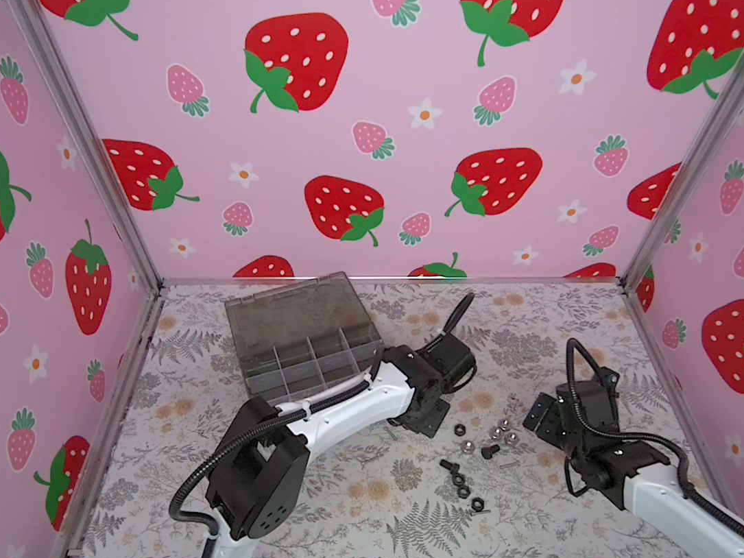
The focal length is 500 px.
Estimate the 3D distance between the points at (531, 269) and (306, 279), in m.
0.563
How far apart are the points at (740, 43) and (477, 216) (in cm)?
53.0
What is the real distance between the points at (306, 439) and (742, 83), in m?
0.971
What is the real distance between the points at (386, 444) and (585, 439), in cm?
40.0
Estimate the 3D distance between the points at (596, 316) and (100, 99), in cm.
113.4
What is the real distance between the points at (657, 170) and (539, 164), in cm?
25.5
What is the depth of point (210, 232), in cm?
115.6
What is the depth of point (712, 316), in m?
0.987
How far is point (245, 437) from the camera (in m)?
0.524
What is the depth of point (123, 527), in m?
0.862
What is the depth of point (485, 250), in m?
1.202
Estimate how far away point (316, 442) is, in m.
0.522
